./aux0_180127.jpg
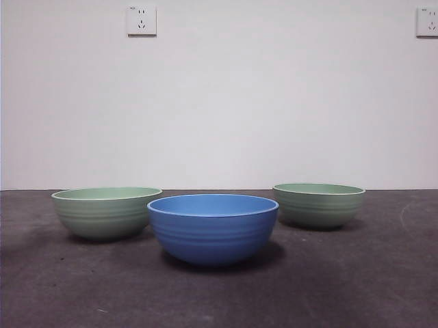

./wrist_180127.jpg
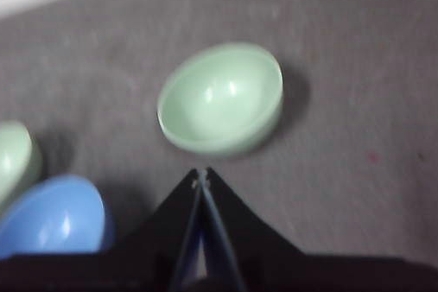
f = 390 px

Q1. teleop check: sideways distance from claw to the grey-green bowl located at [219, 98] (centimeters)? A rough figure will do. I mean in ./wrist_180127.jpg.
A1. The lateral move that lines the hand up with the grey-green bowl located at [219, 98] is 2 centimetres to the right.

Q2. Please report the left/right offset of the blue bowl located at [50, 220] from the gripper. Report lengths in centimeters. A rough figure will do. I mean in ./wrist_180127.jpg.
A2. For the fingers to line up with the blue bowl located at [50, 220], the hand should shift 16 centimetres to the left.

